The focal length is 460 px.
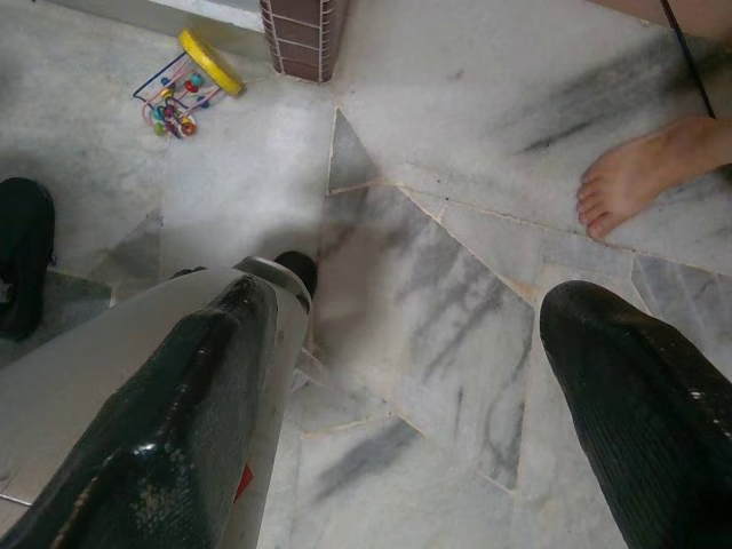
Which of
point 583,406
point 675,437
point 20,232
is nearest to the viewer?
point 675,437

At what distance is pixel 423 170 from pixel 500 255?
164 millimetres

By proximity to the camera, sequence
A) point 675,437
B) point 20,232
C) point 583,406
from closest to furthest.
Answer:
1. point 675,437
2. point 583,406
3. point 20,232

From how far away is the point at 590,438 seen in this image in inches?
3.26

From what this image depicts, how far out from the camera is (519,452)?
0.682 metres

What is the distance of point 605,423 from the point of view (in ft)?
0.254

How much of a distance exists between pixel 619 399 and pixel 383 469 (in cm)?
64.9

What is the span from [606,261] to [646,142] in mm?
175

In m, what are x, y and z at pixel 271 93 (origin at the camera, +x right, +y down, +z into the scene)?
(-0.123, -0.234, 0.616)

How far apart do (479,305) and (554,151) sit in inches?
9.71

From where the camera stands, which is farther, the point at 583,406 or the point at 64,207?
the point at 64,207

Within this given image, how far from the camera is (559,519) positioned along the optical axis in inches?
27.51

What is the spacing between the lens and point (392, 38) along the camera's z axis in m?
0.628

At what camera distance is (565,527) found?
0.701 meters

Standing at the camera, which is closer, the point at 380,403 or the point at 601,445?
the point at 601,445

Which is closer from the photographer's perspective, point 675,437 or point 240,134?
point 675,437

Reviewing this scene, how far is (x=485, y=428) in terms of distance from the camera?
67.3cm

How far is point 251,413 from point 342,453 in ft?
2.009

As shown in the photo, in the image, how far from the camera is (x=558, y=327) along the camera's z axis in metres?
0.095

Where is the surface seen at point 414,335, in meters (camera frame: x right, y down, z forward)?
(0.071, 0.094, 0.654)

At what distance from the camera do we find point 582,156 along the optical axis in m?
0.668

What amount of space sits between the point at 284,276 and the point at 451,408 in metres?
0.470

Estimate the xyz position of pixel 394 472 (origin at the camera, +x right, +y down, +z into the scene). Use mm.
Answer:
(43, 294, 666)
